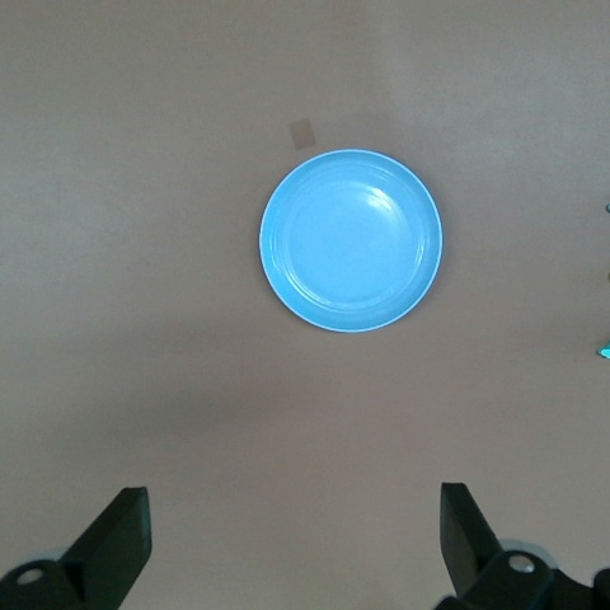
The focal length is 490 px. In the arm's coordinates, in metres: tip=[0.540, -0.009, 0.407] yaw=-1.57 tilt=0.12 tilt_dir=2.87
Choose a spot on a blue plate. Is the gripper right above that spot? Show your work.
Blue plate: pixel (351, 242)
Going straight down, the gripper lands at: (331, 294)
Gap right in the image ≈ 0.023 m
Gap up in the image ≈ 0.058 m
Image right, in the arm's axes = (cos(yaw), sin(yaw)) = (cos(-1.57), sin(-1.57)) = (0.001, -1.000)
Image up, in the arm's axes = (-sin(yaw), cos(yaw)) = (1.000, 0.001)
Move = gap right * image right + gap up * image up = 0.023 * (0.001, -1.000) + 0.058 * (1.000, 0.001) = (0.058, -0.023) m
Goal = tip + move = (0.540, -0.009) + (0.058, -0.023) = (0.598, -0.032) m
Length of the move = sqrt(0.058^2 + (-0.023)^2) = 0.062 m
Lined up (within 0.02 m)? 0.062 >= 0.02, so no
